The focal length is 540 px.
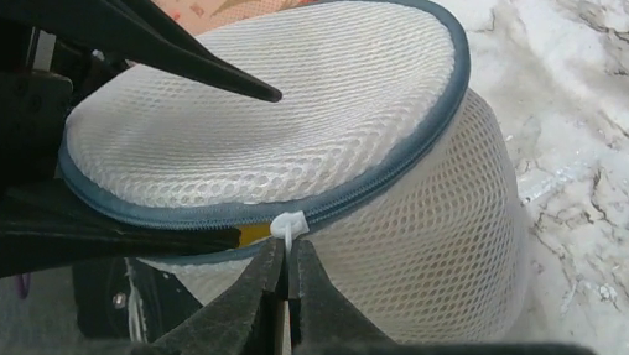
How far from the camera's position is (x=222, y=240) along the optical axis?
0.163 m

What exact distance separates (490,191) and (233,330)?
0.143 meters

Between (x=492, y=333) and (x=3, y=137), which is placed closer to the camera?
(x=3, y=137)

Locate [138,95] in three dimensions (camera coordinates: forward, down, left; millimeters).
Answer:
(210, -32, 69)

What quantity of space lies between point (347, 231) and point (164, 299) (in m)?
0.264

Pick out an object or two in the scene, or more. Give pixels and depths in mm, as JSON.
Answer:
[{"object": "laundry bag", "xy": [279, 118], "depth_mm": 186}]

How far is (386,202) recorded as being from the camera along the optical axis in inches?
6.62

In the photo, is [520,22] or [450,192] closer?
[450,192]

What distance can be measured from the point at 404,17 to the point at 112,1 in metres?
0.108

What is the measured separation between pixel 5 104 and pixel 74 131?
1.13 inches

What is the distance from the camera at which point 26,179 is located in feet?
0.610

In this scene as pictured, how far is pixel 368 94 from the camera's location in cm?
18.1

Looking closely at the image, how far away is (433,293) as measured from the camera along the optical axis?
199 millimetres

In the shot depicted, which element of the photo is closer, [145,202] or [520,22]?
[145,202]

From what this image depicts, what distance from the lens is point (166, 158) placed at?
0.595ft

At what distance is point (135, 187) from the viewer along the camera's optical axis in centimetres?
17.2

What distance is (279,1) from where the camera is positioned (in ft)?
1.341

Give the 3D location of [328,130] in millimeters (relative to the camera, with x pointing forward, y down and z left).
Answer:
(172, -15, -5)
